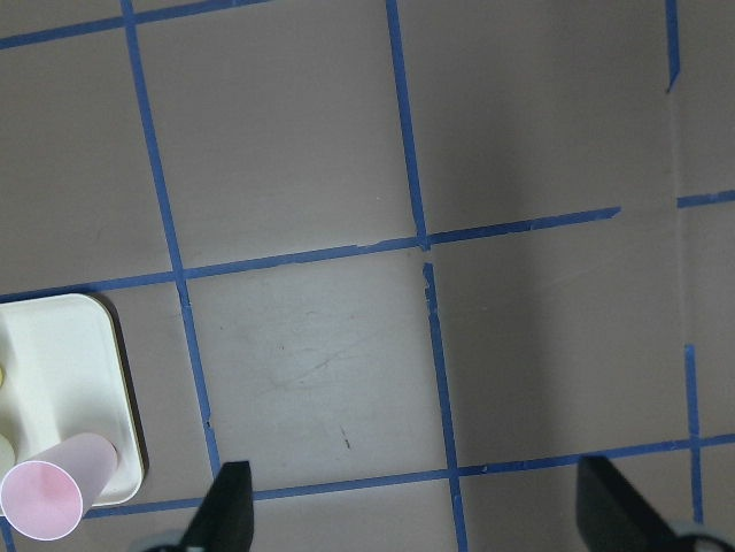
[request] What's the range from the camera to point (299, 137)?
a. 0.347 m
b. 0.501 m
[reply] b
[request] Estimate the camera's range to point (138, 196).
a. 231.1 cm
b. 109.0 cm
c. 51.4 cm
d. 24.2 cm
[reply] c
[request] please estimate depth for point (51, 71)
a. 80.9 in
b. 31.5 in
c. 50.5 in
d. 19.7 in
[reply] d
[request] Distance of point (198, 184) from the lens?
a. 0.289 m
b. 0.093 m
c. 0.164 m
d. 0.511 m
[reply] d
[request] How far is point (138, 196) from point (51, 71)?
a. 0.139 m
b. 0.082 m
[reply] a
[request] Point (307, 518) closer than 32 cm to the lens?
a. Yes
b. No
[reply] b
